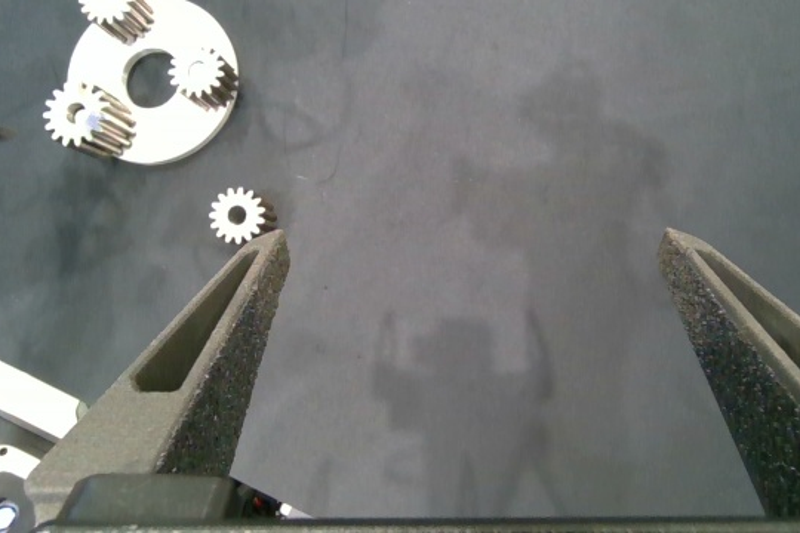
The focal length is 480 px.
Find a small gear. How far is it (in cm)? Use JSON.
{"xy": [242, 213], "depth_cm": 36.5}
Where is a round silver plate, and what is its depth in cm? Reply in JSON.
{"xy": [177, 126], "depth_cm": 37.9}
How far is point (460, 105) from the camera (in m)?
0.38
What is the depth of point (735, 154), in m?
0.36
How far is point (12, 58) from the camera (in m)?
0.40
